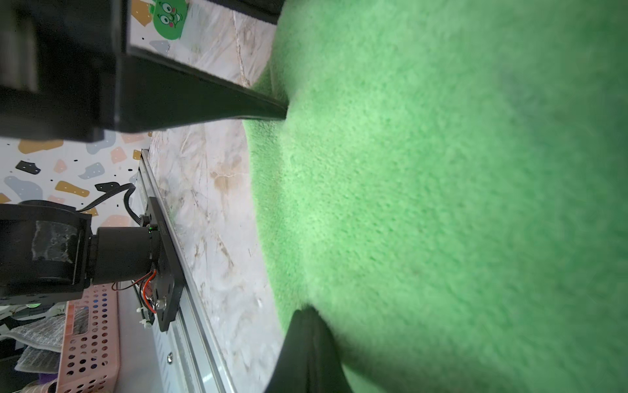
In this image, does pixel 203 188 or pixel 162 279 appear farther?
pixel 162 279

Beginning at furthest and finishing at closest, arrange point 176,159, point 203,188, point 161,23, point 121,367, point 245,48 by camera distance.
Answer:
1. point 121,367
2. point 161,23
3. point 176,159
4. point 203,188
5. point 245,48

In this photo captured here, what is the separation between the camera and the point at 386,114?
67 mm

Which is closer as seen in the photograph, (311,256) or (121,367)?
(311,256)

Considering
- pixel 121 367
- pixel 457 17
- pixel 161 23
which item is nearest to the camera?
pixel 457 17

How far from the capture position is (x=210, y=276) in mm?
189

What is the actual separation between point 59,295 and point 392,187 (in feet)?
1.059

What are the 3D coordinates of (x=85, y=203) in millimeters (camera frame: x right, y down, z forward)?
(-489, 18, 479)

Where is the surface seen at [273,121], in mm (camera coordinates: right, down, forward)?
(-19, -37, 119)

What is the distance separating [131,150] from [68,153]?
3.87 inches

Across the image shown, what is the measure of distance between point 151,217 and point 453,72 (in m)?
0.381

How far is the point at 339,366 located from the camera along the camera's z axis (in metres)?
0.063

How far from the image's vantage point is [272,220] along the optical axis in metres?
0.120

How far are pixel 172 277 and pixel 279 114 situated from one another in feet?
0.692

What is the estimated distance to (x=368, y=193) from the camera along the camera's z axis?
73 millimetres

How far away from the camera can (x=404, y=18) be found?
0.062 meters

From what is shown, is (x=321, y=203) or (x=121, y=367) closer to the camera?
(x=321, y=203)

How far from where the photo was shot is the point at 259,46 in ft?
0.547

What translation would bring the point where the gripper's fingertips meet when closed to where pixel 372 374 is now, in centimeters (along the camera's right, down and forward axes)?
(2.1, 0.8, -1.9)

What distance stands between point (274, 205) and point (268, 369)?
8.8cm

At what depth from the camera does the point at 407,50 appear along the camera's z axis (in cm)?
6.2

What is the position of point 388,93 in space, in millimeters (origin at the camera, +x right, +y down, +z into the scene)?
(24, -29, 67)

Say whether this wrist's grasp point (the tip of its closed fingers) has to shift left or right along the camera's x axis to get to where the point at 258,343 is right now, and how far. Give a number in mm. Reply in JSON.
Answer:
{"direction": "left", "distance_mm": 31}

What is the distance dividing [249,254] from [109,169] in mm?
524

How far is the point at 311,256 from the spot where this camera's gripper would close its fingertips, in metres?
0.026

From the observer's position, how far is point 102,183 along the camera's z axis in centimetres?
48.3

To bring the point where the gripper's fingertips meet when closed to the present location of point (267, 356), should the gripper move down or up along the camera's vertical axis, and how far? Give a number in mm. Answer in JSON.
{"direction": "down", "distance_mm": 36}
